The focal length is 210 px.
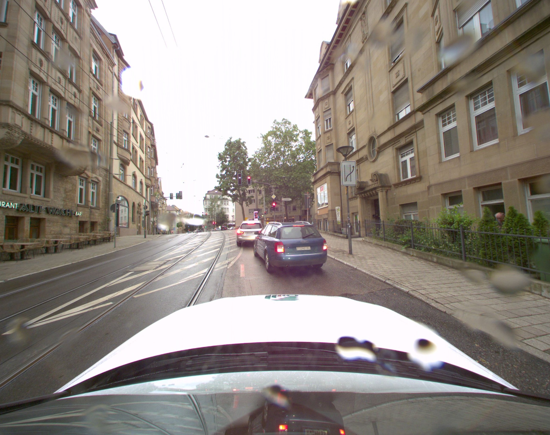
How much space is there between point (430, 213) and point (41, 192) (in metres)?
20.2

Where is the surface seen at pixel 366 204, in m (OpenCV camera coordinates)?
(6.13, -0.79, 14.33)

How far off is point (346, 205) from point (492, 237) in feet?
40.8

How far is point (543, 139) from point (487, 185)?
1.67 meters

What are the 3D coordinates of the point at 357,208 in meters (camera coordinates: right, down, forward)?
(5.94, -0.60, 15.61)

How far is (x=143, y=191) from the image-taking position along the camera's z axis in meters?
31.3

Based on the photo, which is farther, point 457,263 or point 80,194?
point 80,194

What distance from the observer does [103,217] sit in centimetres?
1750

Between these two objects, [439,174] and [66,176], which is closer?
[439,174]

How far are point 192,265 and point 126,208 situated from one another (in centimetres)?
2183

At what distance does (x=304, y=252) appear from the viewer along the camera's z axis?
5.49 meters

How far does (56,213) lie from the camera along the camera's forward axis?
12.4 m

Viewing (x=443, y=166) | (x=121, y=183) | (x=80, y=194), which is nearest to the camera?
(x=443, y=166)

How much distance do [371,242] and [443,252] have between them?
4.32 meters

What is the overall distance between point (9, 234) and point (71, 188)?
4.79m

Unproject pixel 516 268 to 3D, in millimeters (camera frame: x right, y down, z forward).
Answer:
(5386, 1175, 4669)

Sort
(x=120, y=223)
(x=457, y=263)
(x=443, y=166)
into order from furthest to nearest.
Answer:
(x=120, y=223), (x=443, y=166), (x=457, y=263)

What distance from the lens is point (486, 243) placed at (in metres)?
4.92

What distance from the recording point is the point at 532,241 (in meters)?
4.16

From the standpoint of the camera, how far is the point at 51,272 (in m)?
7.30

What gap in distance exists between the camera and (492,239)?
4.84 m

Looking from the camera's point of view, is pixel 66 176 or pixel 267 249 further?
pixel 66 176

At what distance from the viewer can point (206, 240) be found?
16.9 m
